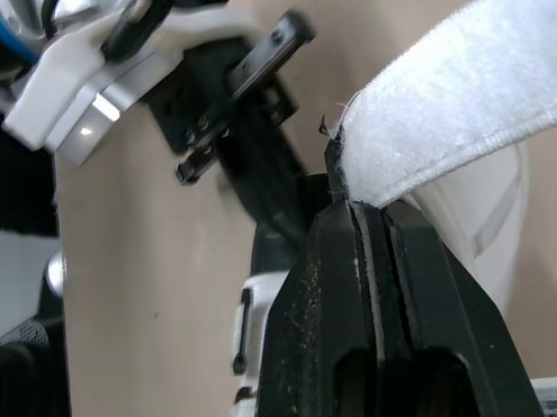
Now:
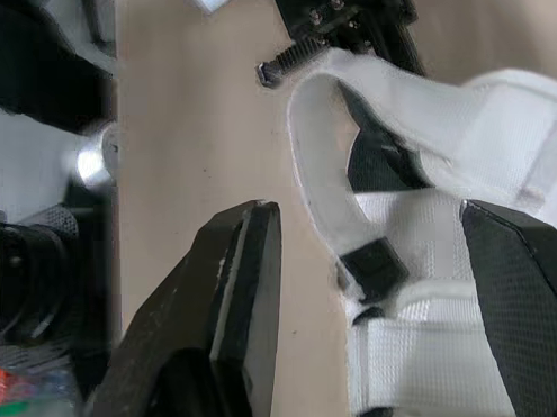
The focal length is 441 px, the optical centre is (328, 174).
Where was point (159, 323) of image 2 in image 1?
on the gripper
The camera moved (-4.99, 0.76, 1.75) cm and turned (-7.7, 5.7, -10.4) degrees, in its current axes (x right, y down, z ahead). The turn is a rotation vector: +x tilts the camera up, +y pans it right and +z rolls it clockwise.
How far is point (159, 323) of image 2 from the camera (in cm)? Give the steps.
Same point in image 1: it moves with the camera, so can't triangulate
Estimated depth ≈ 6.1 cm
